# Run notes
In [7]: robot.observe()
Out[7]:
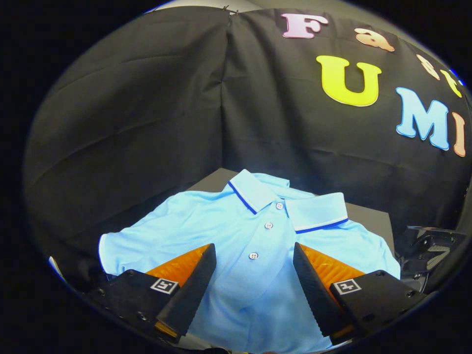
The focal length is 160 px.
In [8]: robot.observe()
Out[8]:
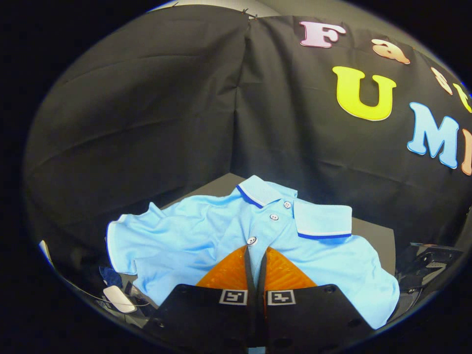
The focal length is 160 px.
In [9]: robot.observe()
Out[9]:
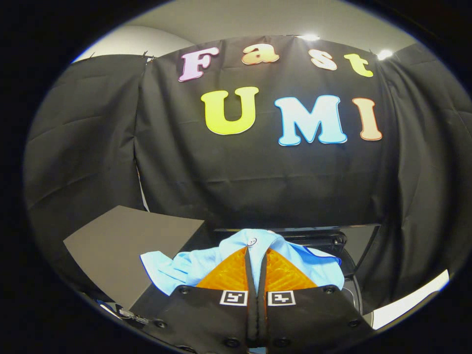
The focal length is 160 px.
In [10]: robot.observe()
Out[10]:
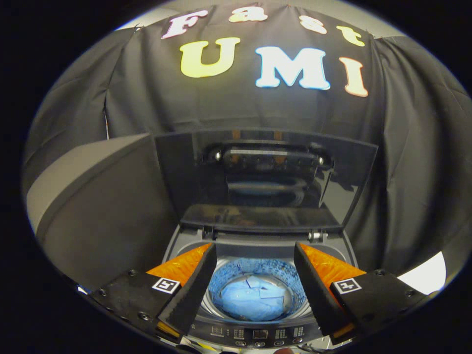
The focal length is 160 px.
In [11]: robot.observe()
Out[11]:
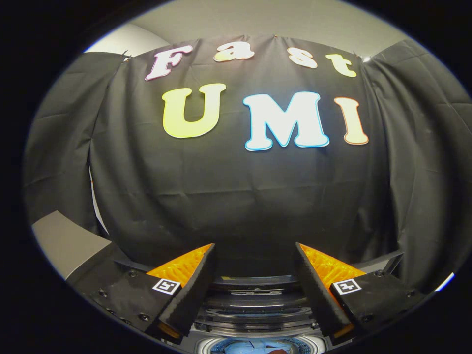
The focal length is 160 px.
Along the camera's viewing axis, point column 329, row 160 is 598 millimeters out.
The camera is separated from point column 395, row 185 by 453 millimeters.
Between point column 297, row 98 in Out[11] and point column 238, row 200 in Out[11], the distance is 574 millimeters.
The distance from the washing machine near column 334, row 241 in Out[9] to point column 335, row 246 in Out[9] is 18 millimeters.
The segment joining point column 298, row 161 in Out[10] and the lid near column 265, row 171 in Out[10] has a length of 52 millimeters.
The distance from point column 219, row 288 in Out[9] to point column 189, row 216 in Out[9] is 996 millimeters.
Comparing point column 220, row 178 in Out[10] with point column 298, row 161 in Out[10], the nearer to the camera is point column 298, row 161 in Out[10].
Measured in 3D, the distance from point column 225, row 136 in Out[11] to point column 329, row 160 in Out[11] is 461 millimeters.
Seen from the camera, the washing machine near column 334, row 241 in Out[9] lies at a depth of 242 millimeters.
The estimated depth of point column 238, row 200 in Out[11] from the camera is 661 millimeters.
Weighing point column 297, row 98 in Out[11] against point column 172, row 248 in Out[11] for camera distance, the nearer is point column 297, row 98 in Out[11].
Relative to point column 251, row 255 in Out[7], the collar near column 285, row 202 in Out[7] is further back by 64 millimeters.
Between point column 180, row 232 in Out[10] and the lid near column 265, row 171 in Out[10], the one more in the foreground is the lid near column 265, row 171 in Out[10].
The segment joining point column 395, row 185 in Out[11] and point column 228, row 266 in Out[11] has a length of 933 millimeters.
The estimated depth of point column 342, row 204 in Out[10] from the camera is 243 millimeters.
